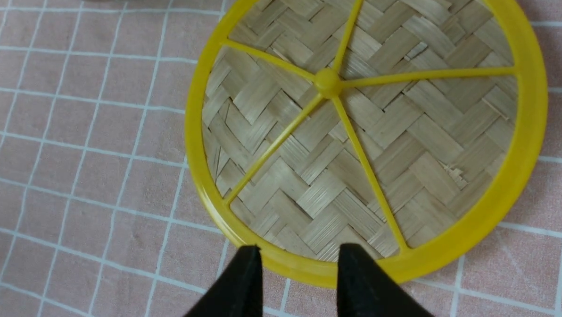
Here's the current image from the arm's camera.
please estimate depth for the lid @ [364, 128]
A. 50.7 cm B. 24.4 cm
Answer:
B.
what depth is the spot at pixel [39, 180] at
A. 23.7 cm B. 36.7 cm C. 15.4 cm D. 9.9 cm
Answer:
B.
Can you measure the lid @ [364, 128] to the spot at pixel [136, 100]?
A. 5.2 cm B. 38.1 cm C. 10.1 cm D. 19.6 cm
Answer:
D.
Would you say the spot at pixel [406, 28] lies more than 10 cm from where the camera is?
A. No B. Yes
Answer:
B.
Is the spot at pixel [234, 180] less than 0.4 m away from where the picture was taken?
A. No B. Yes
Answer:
B.
